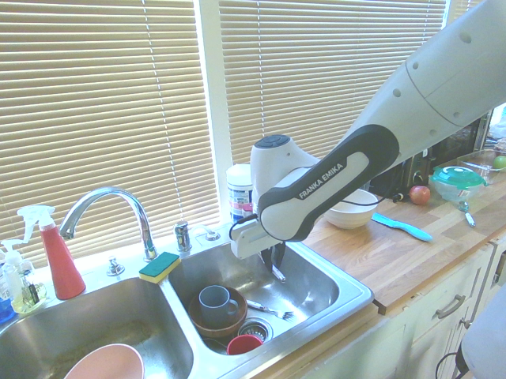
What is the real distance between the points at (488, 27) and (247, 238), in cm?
49.9
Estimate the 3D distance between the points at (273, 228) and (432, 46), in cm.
32.8
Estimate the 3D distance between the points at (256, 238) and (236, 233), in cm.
5.0
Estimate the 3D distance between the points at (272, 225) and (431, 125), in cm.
26.6
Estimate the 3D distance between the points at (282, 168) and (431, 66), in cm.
28.5
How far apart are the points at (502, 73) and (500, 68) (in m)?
0.007
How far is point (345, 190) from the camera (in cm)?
43.6
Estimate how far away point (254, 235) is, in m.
0.667
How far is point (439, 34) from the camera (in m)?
0.361
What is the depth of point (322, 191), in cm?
45.2
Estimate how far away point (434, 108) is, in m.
0.373
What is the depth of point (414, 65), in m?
0.374
